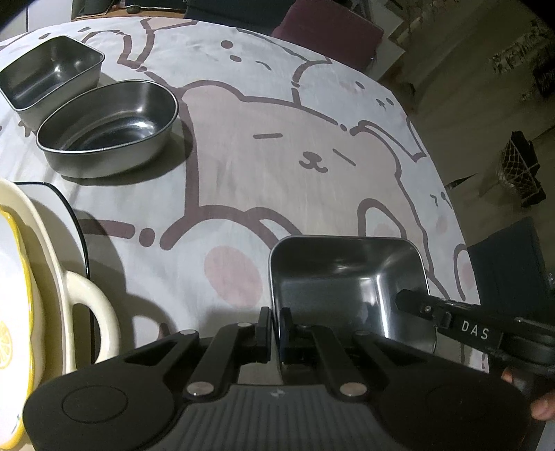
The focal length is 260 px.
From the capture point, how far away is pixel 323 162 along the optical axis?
27.7 centimetres

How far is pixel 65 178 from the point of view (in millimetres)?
152

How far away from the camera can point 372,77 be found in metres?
1.832

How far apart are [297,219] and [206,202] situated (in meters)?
0.082

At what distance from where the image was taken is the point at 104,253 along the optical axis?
0.153 metres

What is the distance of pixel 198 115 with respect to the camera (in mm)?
228

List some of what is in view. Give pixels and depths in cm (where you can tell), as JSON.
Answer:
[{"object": "bear-print bench", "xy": [243, 146], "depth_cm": 23.7}, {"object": "square tin", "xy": [49, 80]}, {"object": "rectangular tin", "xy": [347, 278], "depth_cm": 21.3}, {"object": "oval bowl", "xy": [108, 128], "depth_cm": 17.3}]

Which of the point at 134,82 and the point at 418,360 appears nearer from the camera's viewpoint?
the point at 418,360

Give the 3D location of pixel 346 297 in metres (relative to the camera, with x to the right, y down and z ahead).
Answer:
(0.057, 0.036, 0.207)

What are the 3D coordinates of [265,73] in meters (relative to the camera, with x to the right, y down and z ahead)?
(-0.015, -0.257, 0.305)

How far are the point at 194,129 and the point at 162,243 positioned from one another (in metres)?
0.120

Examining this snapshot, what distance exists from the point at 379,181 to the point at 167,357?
0.320 m

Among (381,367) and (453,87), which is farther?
(453,87)

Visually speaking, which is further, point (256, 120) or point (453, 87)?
point (453, 87)

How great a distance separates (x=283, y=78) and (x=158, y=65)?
179 millimetres

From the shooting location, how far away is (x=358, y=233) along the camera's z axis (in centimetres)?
26.0

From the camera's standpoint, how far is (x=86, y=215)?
154mm

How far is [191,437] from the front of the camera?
4.1 cm
